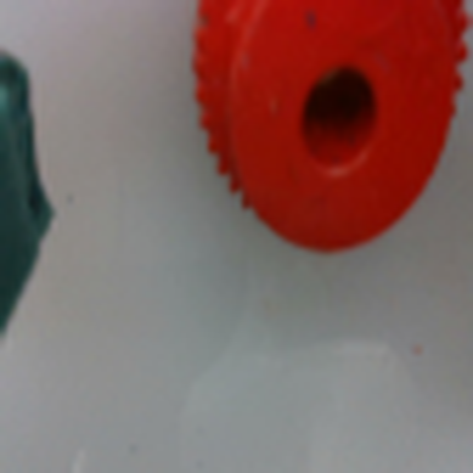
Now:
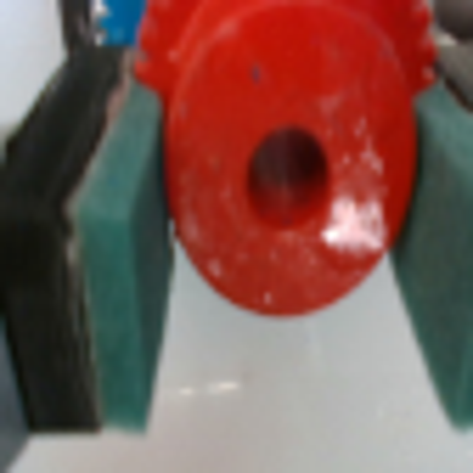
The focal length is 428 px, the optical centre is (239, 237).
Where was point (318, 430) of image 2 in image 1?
out of view
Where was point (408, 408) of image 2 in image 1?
out of view
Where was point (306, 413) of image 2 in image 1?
out of view
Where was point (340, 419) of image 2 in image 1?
out of view
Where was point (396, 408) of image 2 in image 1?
out of view
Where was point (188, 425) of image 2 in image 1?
out of view
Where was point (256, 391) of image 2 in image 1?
out of view
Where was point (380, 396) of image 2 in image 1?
out of view
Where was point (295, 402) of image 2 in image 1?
out of view
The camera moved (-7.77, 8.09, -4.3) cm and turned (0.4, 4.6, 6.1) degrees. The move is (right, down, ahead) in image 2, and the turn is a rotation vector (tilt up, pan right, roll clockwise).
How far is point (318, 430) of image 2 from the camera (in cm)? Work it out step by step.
In image 1: out of view, so can't triangulate
Depth ~ 40.5 cm
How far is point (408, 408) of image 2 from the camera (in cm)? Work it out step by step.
In image 1: out of view, so can't triangulate
Depth ~ 40.5 cm
